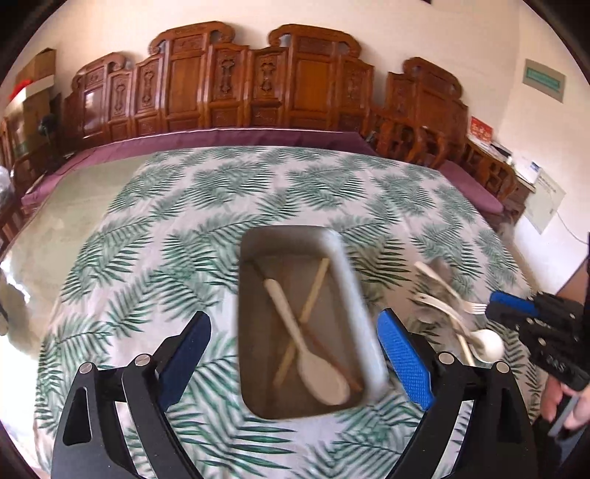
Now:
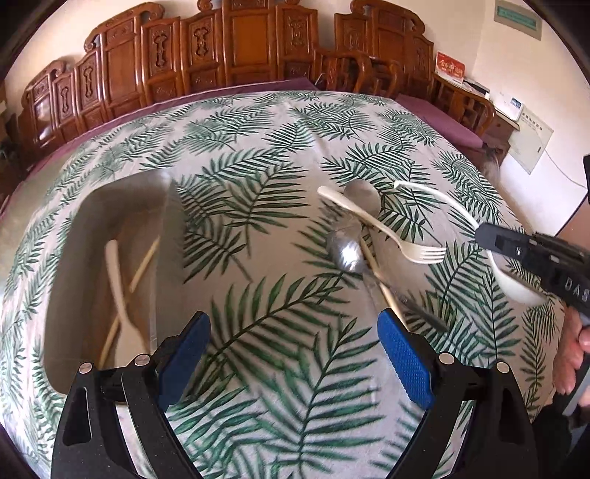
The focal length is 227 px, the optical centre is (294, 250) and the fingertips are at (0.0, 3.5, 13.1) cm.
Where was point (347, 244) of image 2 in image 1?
[437, 302]
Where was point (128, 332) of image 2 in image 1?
[313, 357]
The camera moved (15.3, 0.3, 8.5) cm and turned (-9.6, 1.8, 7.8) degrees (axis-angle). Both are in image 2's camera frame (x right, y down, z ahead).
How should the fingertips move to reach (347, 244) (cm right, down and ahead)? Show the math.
In image 1: (437, 302)
Lens distortion: too large to triangulate
Depth ~ 18.3 cm
Right of the camera = (x - centre x) * depth / focal length = (347 - 294) * 18.3 / 227 = 4.3 cm
Down from the camera = (y - centre y) * depth / focal length = (244 - 250) * 18.3 / 227 = -0.5 cm
From the fingertips = (right, down, depth) - fingertips = (4.3, -0.5, 18.3) - (0.0, 3.5, 13.1) = (4.3, -4.0, 5.2) cm
Between the fingers? no
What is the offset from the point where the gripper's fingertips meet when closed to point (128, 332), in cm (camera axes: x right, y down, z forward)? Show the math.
In image 1: (313, 357)
Lens distortion: too large to triangulate
Depth ~ 13.7 cm
Right of the camera ~ -13.3 cm
Down from the camera ~ 6.6 cm
From the fingertips = (right, down, depth) - fingertips = (-13.3, 6.6, 13.7) - (0.0, 3.5, 13.1) = (-13.3, 3.1, 0.6) cm
Between the fingers? no
